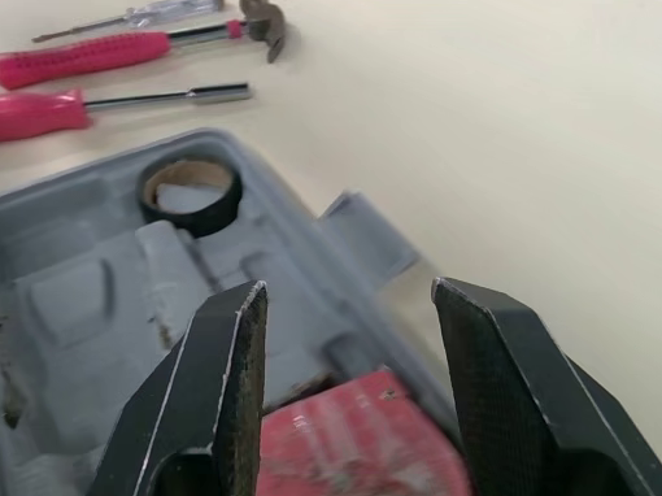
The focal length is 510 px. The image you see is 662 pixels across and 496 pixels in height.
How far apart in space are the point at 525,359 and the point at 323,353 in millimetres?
117

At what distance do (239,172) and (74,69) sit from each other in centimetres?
15.9

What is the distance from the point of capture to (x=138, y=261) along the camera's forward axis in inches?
8.19

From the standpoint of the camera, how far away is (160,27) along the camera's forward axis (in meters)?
0.359

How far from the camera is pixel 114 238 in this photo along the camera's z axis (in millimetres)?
218

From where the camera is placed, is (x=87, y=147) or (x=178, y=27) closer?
(x=87, y=147)

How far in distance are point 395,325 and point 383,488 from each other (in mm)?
60

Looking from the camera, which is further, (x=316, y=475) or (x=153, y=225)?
(x=153, y=225)

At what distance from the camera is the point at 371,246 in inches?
8.34

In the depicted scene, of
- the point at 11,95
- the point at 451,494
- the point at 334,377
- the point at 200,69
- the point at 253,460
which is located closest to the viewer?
the point at 253,460

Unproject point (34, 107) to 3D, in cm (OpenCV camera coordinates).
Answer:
(-15.7, -7.5, 26.1)

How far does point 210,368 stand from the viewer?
0.065 m

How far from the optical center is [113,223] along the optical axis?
21.9 centimetres

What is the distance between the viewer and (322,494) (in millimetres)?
136

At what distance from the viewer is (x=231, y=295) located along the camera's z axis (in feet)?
0.279

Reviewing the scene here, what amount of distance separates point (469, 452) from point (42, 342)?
6.13 inches

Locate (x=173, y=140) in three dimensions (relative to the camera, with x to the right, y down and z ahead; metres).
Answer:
(-0.072, -0.049, 0.229)
